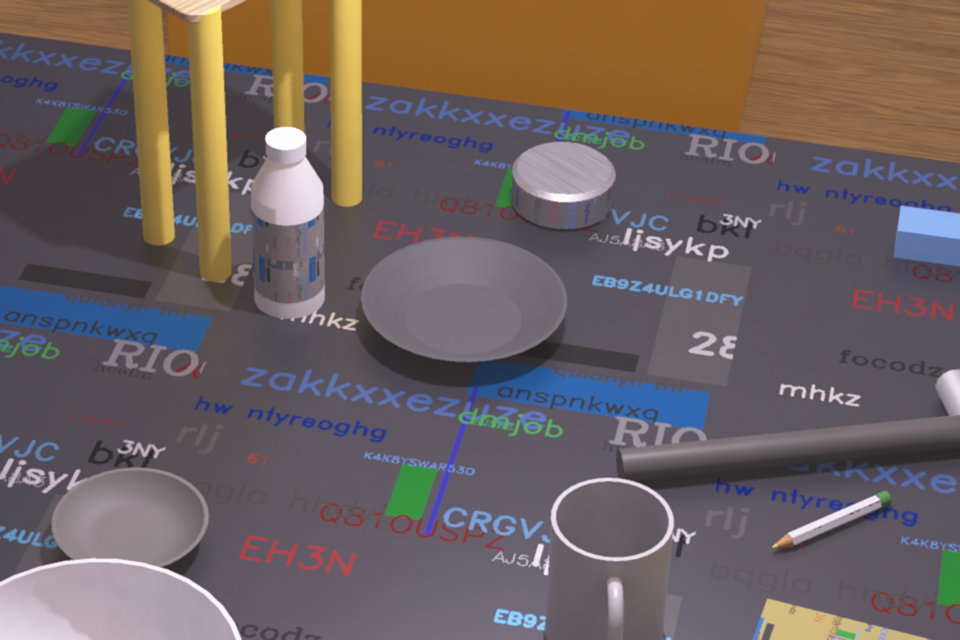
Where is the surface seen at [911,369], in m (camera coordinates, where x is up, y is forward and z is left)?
(-0.038, 1.950, -0.331)

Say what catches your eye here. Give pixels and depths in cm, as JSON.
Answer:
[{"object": "bottle", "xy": [287, 229], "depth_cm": 192.7}, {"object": "plate", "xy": [464, 299], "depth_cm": 199.8}]

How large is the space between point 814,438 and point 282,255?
1.402 ft

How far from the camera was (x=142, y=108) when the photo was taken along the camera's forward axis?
1972 millimetres

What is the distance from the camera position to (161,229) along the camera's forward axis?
2042 millimetres

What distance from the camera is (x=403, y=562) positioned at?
176.6cm

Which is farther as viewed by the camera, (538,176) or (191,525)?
(538,176)

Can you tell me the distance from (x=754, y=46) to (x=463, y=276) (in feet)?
5.33

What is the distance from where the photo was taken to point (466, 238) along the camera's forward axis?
79.84 inches

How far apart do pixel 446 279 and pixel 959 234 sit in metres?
0.41

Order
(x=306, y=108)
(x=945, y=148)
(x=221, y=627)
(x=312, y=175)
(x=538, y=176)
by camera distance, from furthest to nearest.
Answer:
(x=945, y=148)
(x=306, y=108)
(x=538, y=176)
(x=312, y=175)
(x=221, y=627)

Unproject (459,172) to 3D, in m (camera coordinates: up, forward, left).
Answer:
(0.124, 2.144, 0.017)

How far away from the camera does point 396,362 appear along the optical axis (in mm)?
1940

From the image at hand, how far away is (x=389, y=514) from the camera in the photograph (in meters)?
1.80

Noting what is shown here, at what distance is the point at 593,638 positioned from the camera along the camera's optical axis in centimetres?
166.9

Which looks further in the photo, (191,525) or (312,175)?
(312,175)

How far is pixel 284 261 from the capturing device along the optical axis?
1.95m

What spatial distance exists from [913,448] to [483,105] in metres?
0.56
